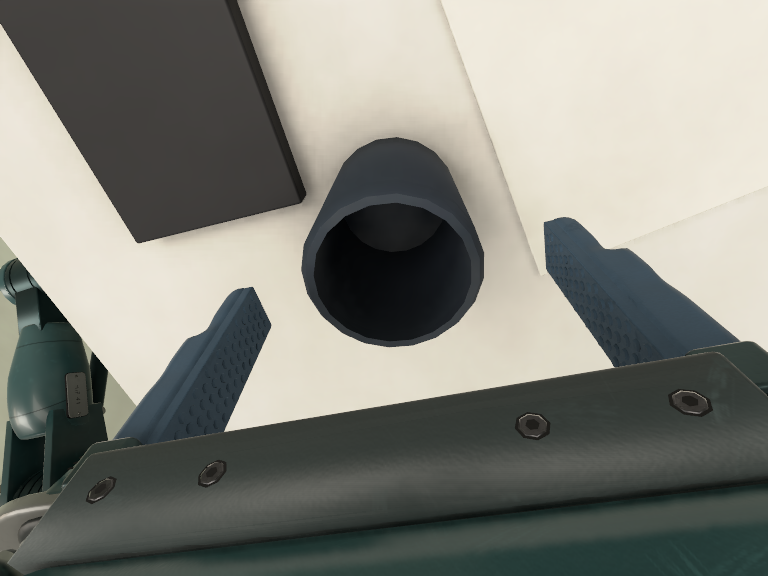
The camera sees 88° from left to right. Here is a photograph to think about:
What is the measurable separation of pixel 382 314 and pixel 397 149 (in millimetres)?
97

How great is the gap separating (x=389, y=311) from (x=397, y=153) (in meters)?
0.090

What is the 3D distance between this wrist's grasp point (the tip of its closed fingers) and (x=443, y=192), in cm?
5.5

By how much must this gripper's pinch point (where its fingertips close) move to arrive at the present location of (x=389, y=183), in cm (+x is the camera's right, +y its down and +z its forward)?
(-0.2, -4.2, 2.0)

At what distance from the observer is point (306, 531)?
0.172 feet

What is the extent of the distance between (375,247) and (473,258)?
130mm

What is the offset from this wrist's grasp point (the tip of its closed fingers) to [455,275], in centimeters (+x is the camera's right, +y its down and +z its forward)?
(3.5, -0.3, 6.9)

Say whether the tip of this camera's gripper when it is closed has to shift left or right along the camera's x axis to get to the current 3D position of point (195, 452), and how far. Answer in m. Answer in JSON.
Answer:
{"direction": "left", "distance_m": 0.037}

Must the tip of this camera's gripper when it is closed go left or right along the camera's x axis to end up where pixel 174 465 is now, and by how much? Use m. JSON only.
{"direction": "left", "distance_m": 0.040}

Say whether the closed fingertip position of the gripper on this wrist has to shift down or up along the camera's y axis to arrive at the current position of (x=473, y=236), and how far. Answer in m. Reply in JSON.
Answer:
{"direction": "up", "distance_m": 0.019}

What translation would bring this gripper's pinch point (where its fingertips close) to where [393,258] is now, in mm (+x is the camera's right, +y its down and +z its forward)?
(2, -18, 141)

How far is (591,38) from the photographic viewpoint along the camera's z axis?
232 millimetres

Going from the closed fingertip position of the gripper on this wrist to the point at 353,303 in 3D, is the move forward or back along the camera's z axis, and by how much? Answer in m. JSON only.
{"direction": "forward", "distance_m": 0.075}

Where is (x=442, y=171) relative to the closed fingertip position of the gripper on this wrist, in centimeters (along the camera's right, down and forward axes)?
(2.9, -6.2, 7.2)

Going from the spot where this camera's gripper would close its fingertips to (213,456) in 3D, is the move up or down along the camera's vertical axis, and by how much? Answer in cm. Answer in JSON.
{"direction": "down", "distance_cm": 3.2}

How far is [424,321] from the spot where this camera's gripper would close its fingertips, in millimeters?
70

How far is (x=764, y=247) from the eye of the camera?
299 millimetres

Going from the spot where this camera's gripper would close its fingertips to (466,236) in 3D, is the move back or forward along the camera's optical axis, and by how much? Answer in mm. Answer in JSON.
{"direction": "forward", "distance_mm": 25}

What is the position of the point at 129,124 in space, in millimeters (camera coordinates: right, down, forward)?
(-159, -102, 247)

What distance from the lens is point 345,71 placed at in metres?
0.247
